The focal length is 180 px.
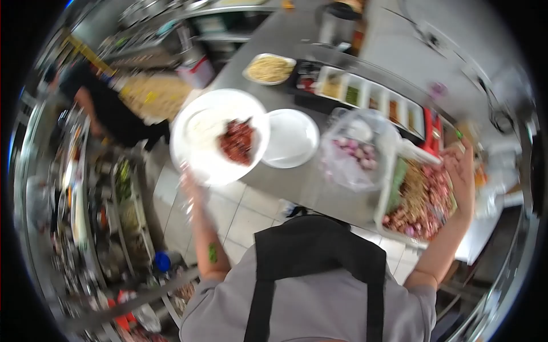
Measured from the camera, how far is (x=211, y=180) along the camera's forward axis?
0.403m

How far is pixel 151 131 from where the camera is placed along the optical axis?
1533mm

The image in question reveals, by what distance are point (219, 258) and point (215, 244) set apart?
3.7 centimetres

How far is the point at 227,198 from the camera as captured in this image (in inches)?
53.24

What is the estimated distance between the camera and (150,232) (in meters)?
1.228

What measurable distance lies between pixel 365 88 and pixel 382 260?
1.606ft

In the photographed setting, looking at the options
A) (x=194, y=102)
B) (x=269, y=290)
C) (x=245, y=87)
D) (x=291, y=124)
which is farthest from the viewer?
(x=245, y=87)

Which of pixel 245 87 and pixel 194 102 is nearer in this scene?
pixel 194 102

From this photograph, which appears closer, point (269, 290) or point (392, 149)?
point (269, 290)

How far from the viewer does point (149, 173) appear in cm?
142.9

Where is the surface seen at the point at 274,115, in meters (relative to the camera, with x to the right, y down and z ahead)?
(-0.006, -0.184, 0.518)

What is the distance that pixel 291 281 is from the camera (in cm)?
21.3

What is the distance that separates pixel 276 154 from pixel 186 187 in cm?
25.6

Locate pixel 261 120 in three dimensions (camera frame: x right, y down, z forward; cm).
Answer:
(-3.9, -14.1, 43.1)

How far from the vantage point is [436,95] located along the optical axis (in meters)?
0.364

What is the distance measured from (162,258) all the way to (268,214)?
3.131ft

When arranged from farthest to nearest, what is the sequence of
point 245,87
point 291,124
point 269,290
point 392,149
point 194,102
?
1. point 245,87
2. point 291,124
3. point 194,102
4. point 392,149
5. point 269,290

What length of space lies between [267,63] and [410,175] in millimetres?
559

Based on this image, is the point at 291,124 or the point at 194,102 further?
the point at 291,124

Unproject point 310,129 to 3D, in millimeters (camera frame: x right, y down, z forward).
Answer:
(98, -135, 497)

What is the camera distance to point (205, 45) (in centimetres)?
127.3

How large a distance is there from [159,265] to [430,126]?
1.841 m

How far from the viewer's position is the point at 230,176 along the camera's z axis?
0.410m
